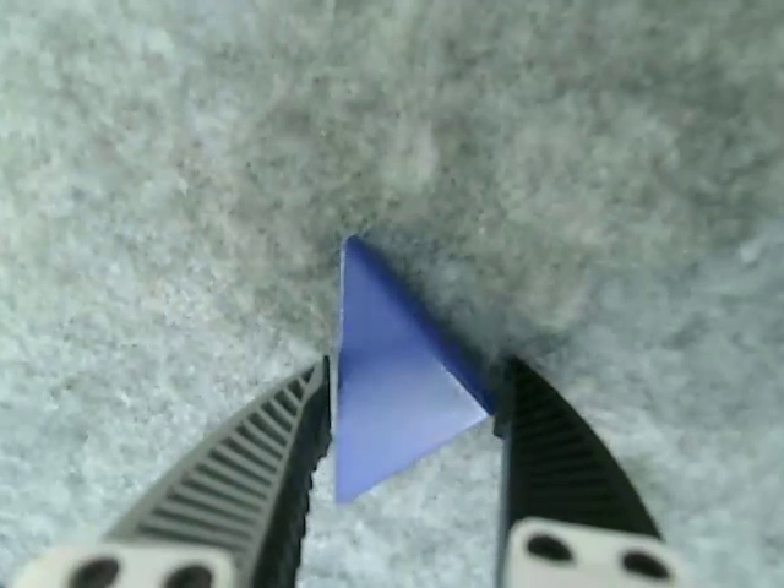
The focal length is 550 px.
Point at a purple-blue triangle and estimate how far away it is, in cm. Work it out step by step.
Pixel: (409, 392)
Endpoints: (338, 368), (478, 374)
Size in pixels = sqrt((478 - 338)^2 + (374 - 368)^2) = 140 px
Real size: about 3.0 cm
Depth = focal length * real size / size in pixels = 550 * 3.0 / 140 = 11.8 cm
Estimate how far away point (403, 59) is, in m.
0.099
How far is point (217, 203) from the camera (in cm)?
11.6
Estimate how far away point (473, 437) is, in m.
0.127
